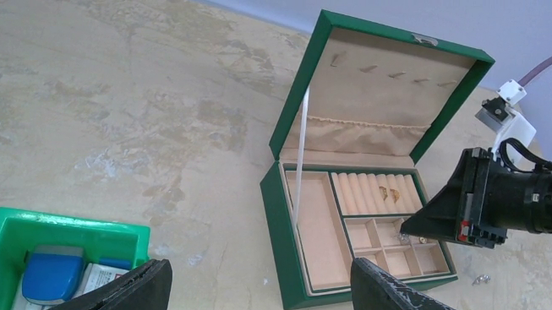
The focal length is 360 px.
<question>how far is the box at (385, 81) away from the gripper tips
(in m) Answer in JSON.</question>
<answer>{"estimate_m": 0.345}</answer>
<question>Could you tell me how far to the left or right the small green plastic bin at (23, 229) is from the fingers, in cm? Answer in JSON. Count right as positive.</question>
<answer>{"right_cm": -20.7}</answer>
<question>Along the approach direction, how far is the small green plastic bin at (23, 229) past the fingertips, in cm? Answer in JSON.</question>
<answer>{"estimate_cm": 10.8}</answer>
